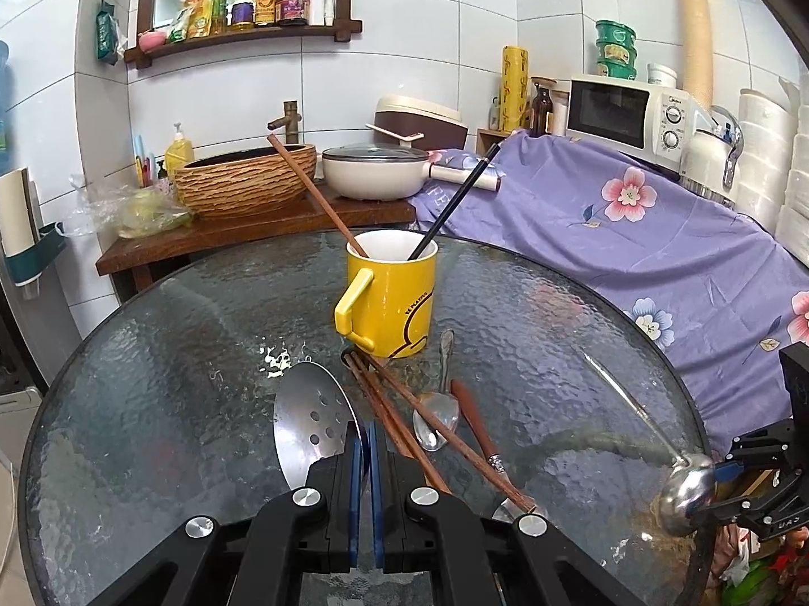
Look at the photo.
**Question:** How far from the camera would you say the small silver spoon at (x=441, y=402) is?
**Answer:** 27.5 centimetres

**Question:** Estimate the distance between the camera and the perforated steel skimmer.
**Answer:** 13.5 centimetres

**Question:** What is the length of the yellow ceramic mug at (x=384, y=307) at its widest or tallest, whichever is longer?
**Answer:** 12.8 centimetres

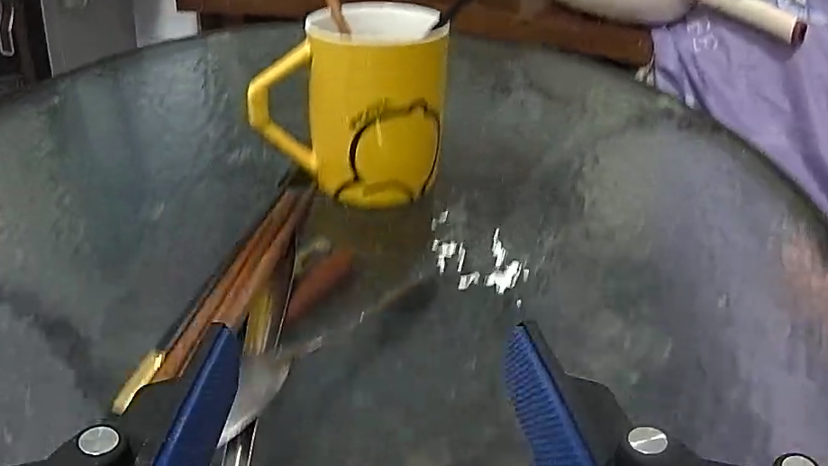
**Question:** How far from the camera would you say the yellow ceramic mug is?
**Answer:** 29.6 centimetres

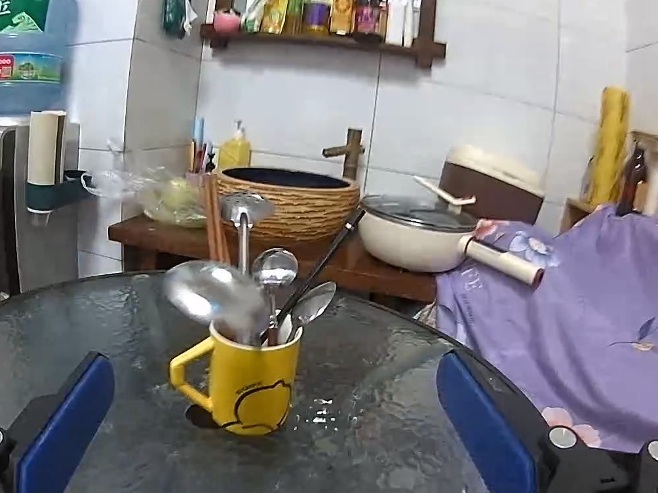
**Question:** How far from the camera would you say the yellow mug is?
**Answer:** 33.6 centimetres

